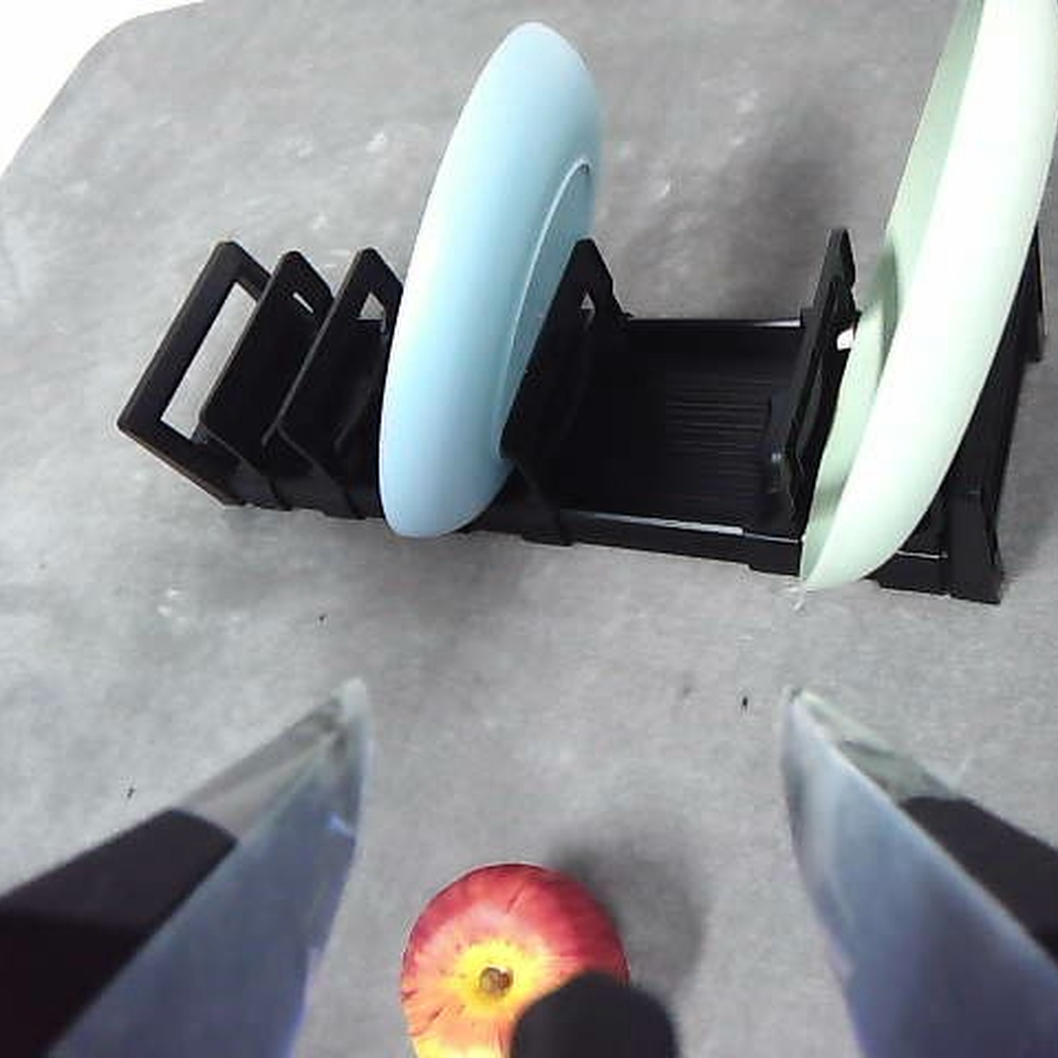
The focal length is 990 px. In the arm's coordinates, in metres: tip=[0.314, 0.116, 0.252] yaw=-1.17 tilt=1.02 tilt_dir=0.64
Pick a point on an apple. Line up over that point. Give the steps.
Apple: pixel (497, 959)
Going straight down, the gripper lands at: (838, 1010)
Gap right in the image ≈ -0.096 m
Gap up in the image ≈ 0.011 m
Image right, in the arm's axes = (cos(yaw), sin(yaw)) = (cos(-1.17), sin(-1.17)) = (0.390, -0.921)
Image up, in the arm's axes = (-sin(yaw), cos(yaw)) = (0.921, 0.390)
Move = gap right × image right + gap up × image up = -0.096 × (0.390, -0.921) + 0.011 × (0.921, 0.390) = (-0.027, 0.093) m
Goal = tip + move = (0.314, 0.116) + (-0.027, 0.093) = (0.287, 0.209) m
Length of the move = √((-0.027)² + 0.093²) = 0.097 m
Lined up already (within 0.02 m)? 0.097 ≥ 0.02, so no
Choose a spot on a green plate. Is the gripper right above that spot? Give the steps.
Green plate: pixel (946, 289)
Going straight down, the gripper lands at: (838, 1010)
Gap right in the image ≈ 0.068 m
Gap up in the image ≈ 0.121 m
Image right, in the arm's axes = (cos(yaw), sin(yaw)) = (cos(-1.17), sin(-1.17)) = (0.390, -0.921)
Image up, in the arm's axes = (-sin(yaw), cos(yaw)) = (0.921, 0.390)
Move = gap right × image right + gap up × image up = 0.068 × (0.390, -0.921) + 0.121 × (0.921, 0.390) = (0.138, -0.015) m
Goal = tip + move = (0.314, 0.116) + (0.138, -0.015) = (0.452, 0.101) m
Length of the move = √(0.138² + (-0.015)²) = 0.139 m
Lined up (within 0.02 m)? 0.139 ≥ 0.02, so no
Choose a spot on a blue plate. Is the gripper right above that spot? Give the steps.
Blue plate: pixel (483, 331)
Going straight down, the gripper lands at: (838, 1010)
Gap right in the image ≈ -0.063 m
Gap up in the image ≈ 0.175 m
Image right, in the arm's axes = (cos(yaw), sin(yaw)) = (cos(-1.17), sin(-1.17)) = (0.390, -0.921)
Image up, in the arm's axes = (-sin(yaw), cos(yaw)) = (0.921, 0.390)
Move = gap right × image right + gap up × image up = -0.063 × (0.390, -0.921) + 0.175 × (0.921, 0.390) = (0.137, 0.126) m
Goal = tip + move = (0.314, 0.116) + (0.137, 0.126) = (0.451, 0.242) m
Length of the move = √(0.137² + 0.126²) = 0.186 m
Lined up (within 0.02 m)? 0.186 ≥ 0.02, so no
